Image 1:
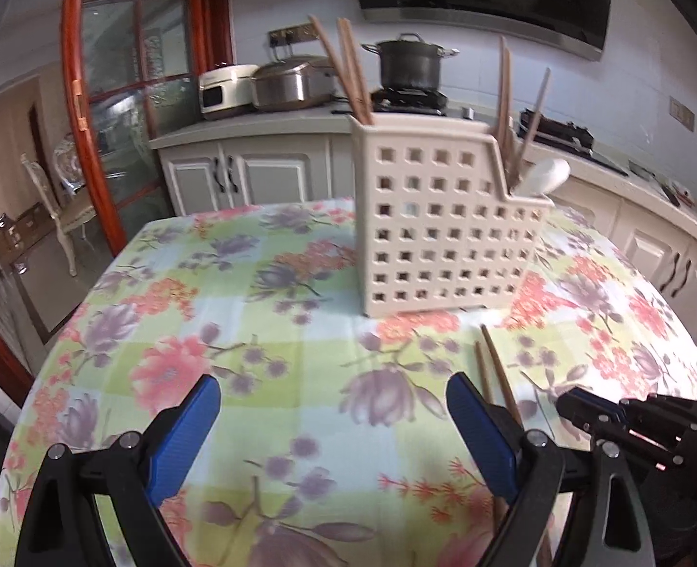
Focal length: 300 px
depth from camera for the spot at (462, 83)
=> 0.909 meters.
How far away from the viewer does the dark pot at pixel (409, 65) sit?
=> 0.671 meters.
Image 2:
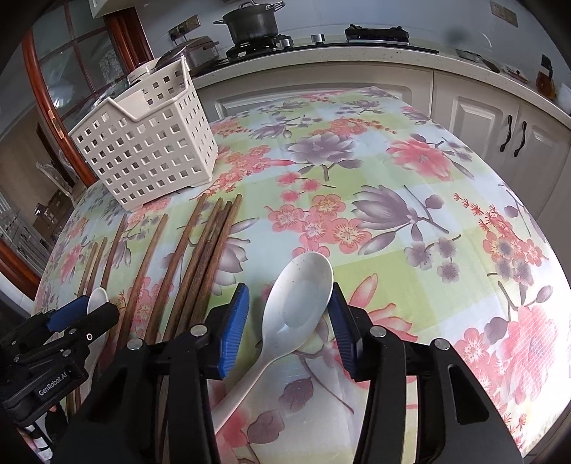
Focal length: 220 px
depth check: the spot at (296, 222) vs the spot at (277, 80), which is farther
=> The spot at (277, 80).
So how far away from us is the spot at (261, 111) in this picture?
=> 0.371 meters.
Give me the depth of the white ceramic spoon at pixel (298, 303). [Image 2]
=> 0.120 meters.
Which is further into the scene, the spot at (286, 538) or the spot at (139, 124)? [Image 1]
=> The spot at (139, 124).
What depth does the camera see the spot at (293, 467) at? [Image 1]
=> 0.147 meters.
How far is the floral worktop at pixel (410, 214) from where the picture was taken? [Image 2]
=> 0.156 meters.
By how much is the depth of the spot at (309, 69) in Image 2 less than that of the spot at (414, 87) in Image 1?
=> 0.250 meters.
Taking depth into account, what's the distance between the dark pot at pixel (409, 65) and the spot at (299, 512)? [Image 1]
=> 0.946 meters.
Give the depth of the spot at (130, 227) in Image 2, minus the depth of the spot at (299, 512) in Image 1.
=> 0.104 meters.
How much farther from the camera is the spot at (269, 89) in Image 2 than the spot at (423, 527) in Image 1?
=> 0.435 meters.
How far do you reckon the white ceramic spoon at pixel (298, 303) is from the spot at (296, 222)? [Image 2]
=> 0.072 meters.
